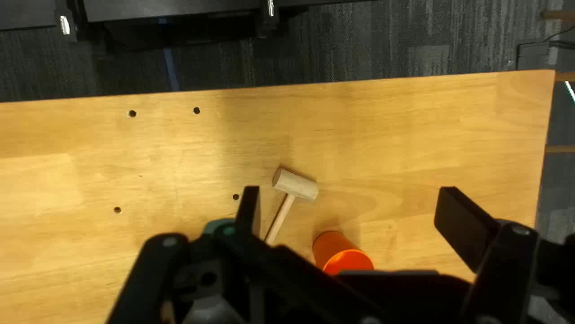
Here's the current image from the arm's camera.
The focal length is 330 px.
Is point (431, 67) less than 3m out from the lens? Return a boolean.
true
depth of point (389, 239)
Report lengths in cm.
54.0cm
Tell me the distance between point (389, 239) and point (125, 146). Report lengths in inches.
16.6in
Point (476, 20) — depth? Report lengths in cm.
131.6cm
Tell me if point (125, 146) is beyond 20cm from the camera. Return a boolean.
true
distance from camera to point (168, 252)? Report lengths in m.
0.101m
